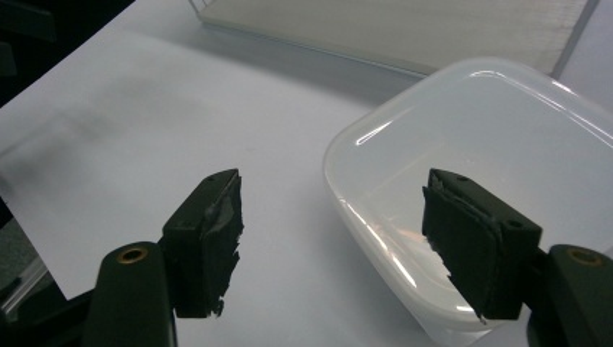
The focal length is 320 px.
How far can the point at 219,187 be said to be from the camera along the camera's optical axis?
0.087m

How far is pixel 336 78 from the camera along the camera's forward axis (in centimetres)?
29.4

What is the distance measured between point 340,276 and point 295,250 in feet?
0.119

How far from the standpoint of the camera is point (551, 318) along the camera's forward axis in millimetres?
61

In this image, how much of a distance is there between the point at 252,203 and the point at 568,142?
0.199 meters

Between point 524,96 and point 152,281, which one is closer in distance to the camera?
point 152,281

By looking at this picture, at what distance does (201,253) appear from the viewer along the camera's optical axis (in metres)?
0.069

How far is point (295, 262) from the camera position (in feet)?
0.705

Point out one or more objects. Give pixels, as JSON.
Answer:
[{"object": "white container", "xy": [492, 181]}]

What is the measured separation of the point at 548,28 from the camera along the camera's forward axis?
0.236m

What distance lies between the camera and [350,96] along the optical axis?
0.913 ft

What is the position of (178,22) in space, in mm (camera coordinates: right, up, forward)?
(-177, 210, 435)

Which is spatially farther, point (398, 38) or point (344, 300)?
point (398, 38)

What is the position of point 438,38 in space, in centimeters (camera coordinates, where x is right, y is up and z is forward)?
(11.2, 11.4, 26.4)

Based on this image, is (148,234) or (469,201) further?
(148,234)

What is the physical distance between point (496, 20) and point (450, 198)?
24.3 centimetres

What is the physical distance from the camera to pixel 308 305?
0.198 metres

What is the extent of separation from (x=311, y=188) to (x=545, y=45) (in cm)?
20.3
